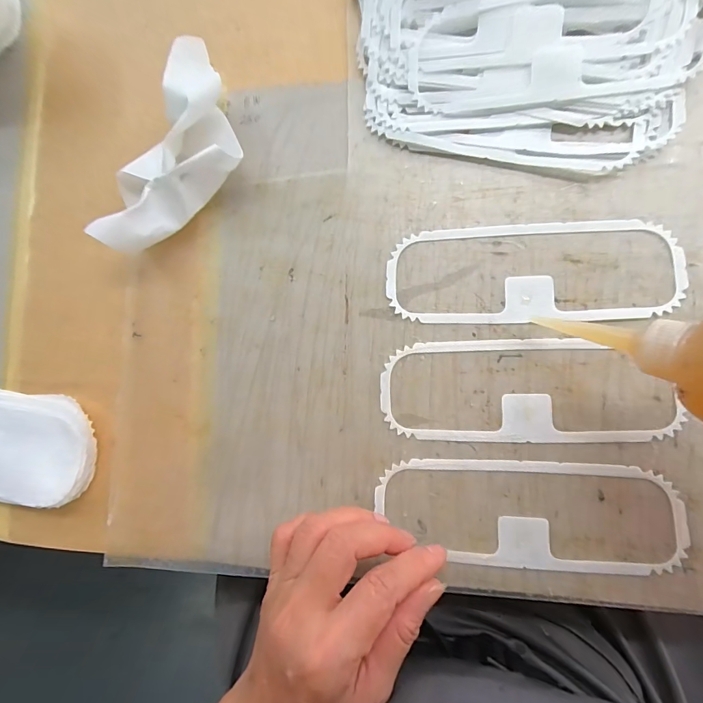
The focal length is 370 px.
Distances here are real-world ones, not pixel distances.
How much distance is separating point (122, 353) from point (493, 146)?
31.7 cm

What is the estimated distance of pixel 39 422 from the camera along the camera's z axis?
11.19 inches

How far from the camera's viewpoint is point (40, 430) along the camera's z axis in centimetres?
28.4

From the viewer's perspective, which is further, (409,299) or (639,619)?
(639,619)

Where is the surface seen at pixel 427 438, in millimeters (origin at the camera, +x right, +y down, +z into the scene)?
(53, 60, 260)

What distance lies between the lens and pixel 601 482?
245 millimetres

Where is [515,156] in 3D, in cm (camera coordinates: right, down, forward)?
(11.6, -13.7, 26.3)

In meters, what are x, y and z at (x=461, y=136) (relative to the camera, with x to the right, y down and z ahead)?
(0.078, -0.153, 0.267)

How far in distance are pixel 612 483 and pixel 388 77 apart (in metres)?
0.321

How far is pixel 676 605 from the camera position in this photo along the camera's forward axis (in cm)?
23.0

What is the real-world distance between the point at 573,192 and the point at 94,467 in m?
0.407

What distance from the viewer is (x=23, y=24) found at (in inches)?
13.07

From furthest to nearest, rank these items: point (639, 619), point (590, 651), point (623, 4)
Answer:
point (639, 619), point (590, 651), point (623, 4)

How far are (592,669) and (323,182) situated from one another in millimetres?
425

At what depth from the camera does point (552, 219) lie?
0.860 ft

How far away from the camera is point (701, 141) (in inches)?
9.77

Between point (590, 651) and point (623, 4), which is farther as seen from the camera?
point (590, 651)

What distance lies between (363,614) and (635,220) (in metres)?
0.291

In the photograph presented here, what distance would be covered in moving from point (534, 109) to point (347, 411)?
0.809 feet

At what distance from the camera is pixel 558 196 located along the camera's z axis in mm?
261

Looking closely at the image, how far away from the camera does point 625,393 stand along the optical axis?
0.808ft

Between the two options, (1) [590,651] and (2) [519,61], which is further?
(1) [590,651]

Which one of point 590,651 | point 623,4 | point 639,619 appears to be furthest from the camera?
point 639,619
